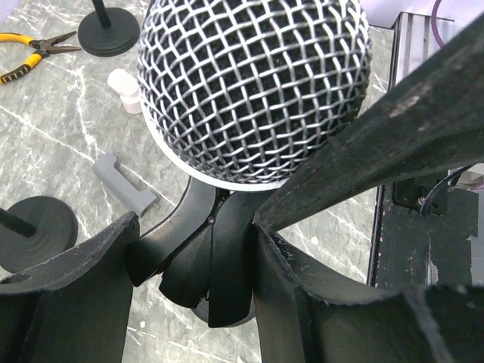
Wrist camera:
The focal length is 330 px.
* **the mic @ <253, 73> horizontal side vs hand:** right
